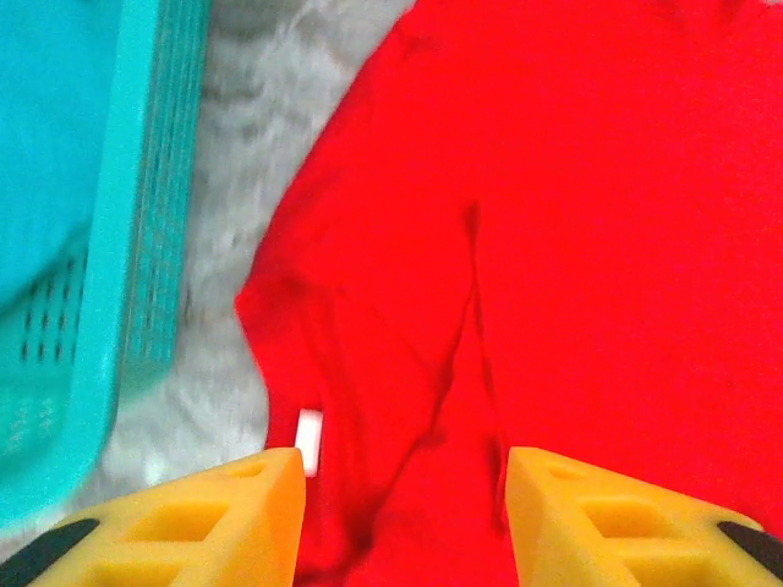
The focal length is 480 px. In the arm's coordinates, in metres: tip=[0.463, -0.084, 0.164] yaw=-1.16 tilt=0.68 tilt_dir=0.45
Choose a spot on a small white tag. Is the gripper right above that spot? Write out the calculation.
Small white tag: at (308, 435)
Where the gripper would land: (413, 435)
Offset right in the picture ~ -0.049 m
Offset up in the picture ~ 0.000 m
Picture right, in the arm's axes = (cos(yaw), sin(yaw)) = (cos(-1.16), sin(-1.16)) = (0.399, -0.917)
Picture up, in the arm's axes = (-sin(yaw), cos(yaw)) = (0.917, 0.399)
Move = offset right * picture right + offset up * picture up = -0.049 * (0.399, -0.917) + 0.000 * (0.917, 0.399) = (-0.020, 0.045) m
Goal = tip + move = (0.463, -0.084) + (-0.020, 0.045) = (0.443, -0.039) m
Distance to move = sqrt((-0.020)**2 + 0.045**2) = 0.049 m
Lined up (within 0.02 m)? 0.049 >= 0.02, so no
